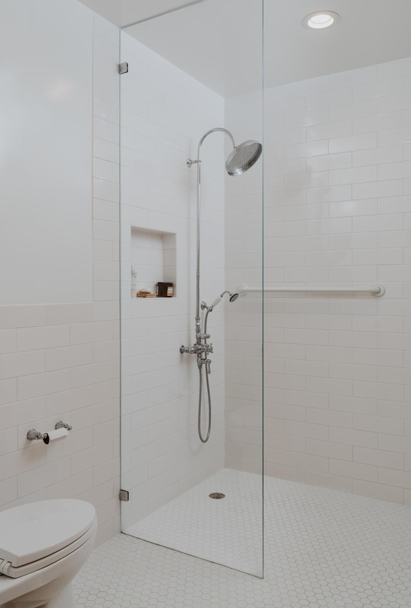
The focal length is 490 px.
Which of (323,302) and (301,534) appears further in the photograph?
(323,302)

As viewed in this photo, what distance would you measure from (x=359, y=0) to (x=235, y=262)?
1.32 meters

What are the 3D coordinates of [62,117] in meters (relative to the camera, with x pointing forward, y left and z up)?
(2.10, 0.62, 0.81)

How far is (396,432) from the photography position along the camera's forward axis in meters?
2.85

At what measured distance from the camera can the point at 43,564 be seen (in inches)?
57.9

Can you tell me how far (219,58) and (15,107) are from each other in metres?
0.96

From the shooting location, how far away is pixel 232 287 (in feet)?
6.97

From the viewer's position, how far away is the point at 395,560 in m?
2.21

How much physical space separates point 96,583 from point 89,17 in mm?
2493

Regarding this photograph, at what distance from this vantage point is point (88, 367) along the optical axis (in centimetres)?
226

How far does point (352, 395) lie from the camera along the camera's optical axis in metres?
2.96

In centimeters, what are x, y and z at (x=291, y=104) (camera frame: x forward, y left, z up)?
(307, -55, 126)

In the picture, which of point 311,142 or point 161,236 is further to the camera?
point 311,142

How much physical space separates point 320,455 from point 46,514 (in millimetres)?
1892

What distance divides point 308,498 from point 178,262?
1637 mm

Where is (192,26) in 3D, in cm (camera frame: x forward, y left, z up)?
(229, 6, 131)

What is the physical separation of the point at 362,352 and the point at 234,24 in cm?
190

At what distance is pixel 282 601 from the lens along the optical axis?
1.90 m

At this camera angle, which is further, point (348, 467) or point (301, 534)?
point (348, 467)

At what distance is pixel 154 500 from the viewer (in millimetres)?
2420

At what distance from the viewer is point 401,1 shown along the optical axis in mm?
2189
